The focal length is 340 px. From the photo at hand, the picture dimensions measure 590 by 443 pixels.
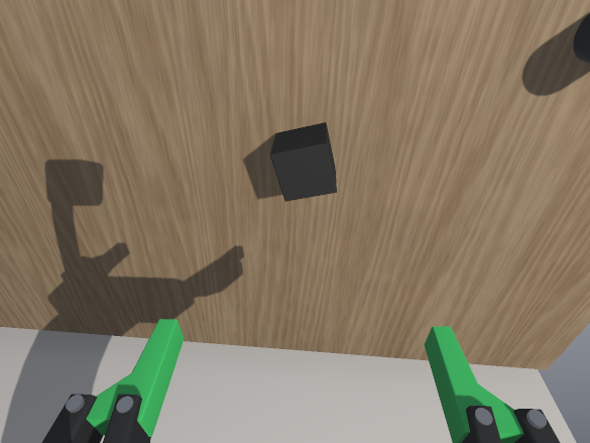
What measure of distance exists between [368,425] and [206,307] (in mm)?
222

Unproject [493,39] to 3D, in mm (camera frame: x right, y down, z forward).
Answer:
(119, -109, 201)

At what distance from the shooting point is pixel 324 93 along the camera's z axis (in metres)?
0.23

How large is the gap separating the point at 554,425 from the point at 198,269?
0.43 m

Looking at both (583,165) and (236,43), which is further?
(583,165)

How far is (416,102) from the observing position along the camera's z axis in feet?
0.74

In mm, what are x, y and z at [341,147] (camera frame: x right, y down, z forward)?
(34, -55, 249)

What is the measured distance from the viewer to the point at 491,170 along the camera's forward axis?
0.825ft

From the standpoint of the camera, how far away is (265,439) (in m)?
0.36

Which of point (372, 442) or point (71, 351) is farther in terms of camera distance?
point (71, 351)

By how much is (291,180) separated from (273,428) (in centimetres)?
29.1

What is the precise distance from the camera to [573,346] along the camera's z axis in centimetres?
169.0

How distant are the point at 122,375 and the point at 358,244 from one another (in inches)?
13.00

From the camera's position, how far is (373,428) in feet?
1.22

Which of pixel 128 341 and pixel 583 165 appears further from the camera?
pixel 128 341

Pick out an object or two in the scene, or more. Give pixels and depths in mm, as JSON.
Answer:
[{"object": "block", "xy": [304, 162], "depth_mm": 218}]

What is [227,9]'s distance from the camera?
0.20 meters

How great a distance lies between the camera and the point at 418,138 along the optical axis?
24.1 cm
